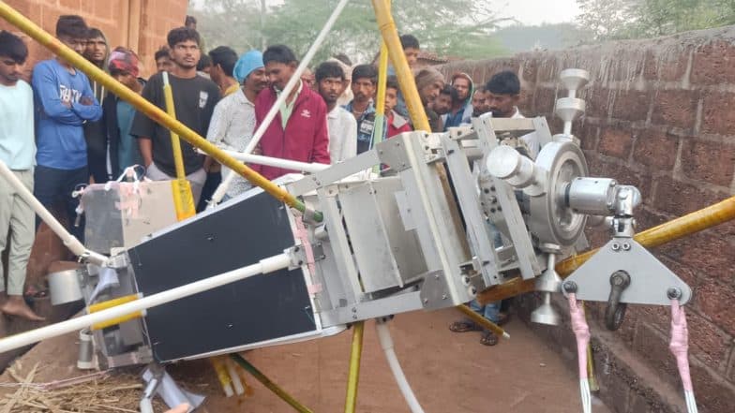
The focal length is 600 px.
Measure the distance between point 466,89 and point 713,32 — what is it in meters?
3.13

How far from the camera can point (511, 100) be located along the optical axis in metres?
4.15

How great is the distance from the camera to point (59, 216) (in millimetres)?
4188

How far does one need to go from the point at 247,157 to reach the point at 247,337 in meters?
0.82

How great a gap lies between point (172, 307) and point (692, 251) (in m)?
2.31

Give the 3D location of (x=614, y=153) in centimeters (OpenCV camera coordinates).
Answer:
(144, -31, 348)

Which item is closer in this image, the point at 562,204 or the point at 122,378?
the point at 562,204

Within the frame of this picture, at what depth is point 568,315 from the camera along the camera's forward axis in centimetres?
396

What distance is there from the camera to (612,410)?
10.9 ft

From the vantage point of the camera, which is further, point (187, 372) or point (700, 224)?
point (187, 372)

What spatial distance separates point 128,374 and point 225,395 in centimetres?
64

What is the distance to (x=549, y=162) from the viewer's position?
1638 millimetres

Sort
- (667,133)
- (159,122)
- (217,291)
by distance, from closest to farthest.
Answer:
(159,122) < (217,291) < (667,133)

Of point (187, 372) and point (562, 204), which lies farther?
point (187, 372)

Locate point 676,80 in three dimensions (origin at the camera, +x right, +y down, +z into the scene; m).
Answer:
(1.51, -0.62, 2.93)

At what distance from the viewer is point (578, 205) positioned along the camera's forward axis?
5.47ft

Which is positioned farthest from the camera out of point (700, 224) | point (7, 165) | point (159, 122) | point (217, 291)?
point (7, 165)

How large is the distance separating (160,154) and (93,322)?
249 cm

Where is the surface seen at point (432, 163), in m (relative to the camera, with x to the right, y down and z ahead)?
(0.21, -0.14, 1.88)

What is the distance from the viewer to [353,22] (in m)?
19.6

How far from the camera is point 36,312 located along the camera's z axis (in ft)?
13.1

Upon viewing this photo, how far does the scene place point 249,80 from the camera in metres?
4.25

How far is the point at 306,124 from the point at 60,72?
1.66 meters
